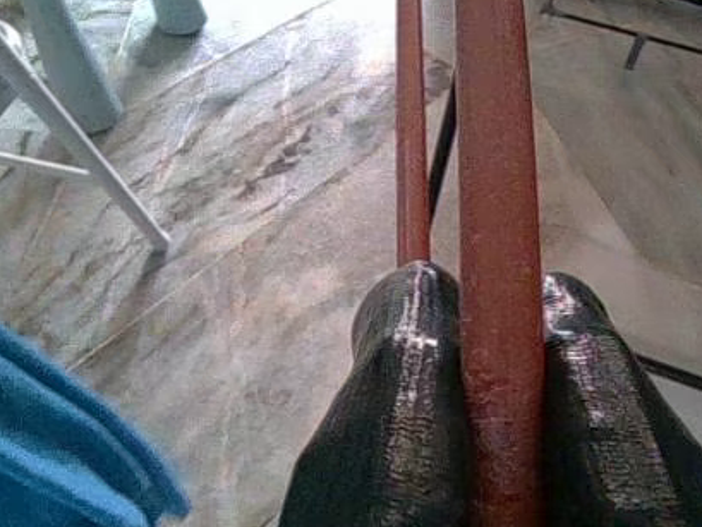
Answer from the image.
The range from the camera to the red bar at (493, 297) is 3 in.
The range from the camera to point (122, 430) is 18 in.
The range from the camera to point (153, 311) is 34 in.
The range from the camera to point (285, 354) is 33 in.
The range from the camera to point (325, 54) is 44 in.
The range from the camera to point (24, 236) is 37 in.
